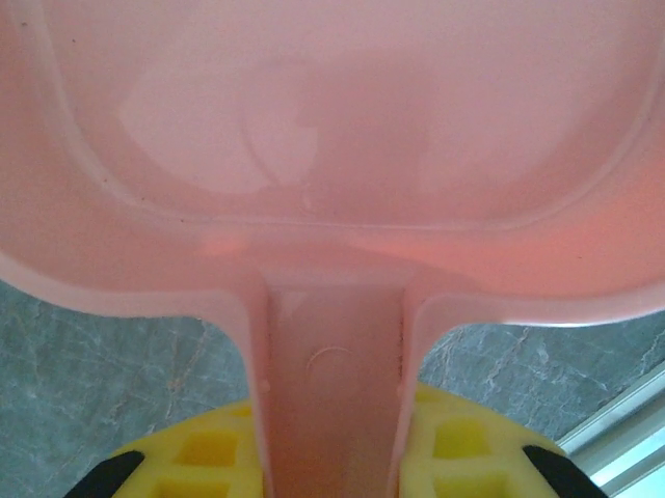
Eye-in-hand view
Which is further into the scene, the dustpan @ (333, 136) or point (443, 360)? It's point (443, 360).
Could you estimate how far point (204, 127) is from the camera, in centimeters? 8.2 centimeters from the camera.
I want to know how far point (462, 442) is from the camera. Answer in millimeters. It's roughly 72 millimeters from the lens.
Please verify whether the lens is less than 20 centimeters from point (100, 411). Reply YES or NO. NO
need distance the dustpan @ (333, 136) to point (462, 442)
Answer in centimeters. About 6.2 centimeters, straight-line.
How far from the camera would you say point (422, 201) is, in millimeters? Close to 83 millimeters.
